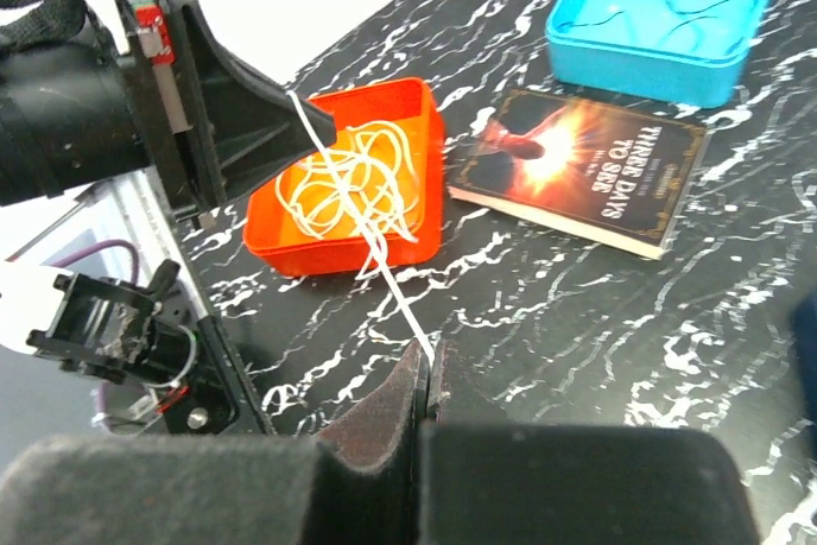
One statement says the book is right of the image centre; another says it is left. Which should be rejected, the first or the second?
Answer:
The second.
Suppose the book and a cup placed at the exact middle of the image trade positions. Which way does the cup travel, right or left?
Answer:
Right.
